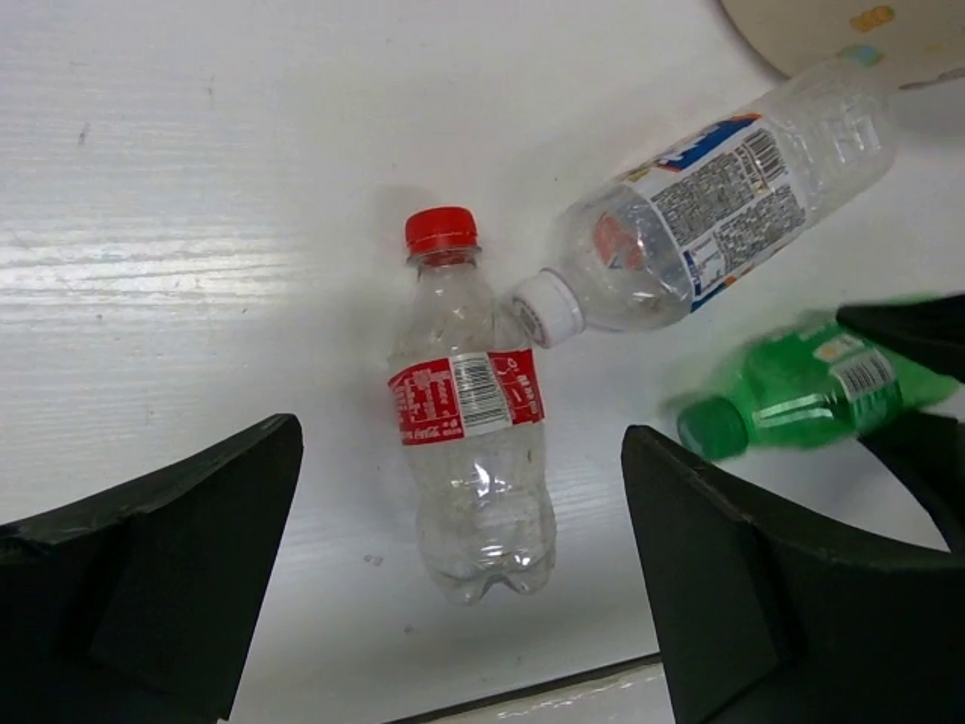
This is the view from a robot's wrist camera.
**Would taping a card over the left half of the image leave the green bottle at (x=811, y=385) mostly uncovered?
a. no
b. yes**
b

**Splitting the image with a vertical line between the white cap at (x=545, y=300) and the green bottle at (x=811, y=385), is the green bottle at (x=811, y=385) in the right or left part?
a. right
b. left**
a

